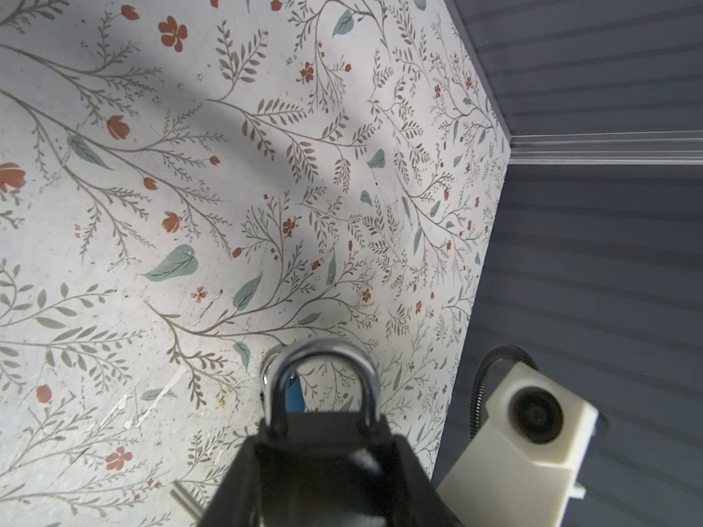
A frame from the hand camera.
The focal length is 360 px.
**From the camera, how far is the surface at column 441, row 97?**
Somewhere near 45.0 cm.

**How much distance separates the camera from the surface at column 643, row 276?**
About 60.1 cm from the camera.

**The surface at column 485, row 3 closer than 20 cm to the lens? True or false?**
False

